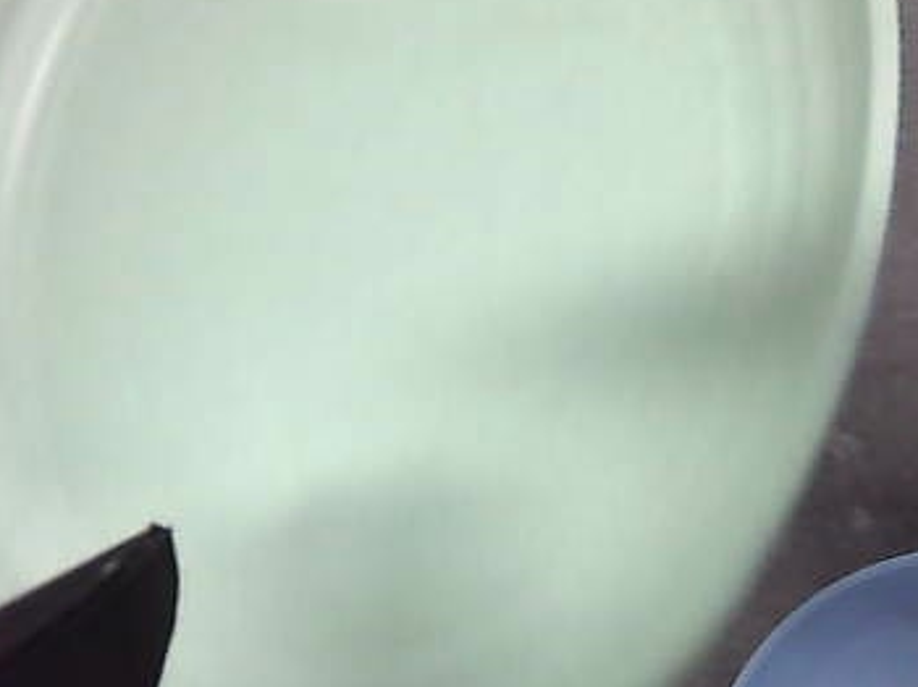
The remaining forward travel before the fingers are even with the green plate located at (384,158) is 9.9 centimeters.
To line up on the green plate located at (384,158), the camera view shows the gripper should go up.
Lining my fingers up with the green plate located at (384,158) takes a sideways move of 3.6 centimeters to the left.
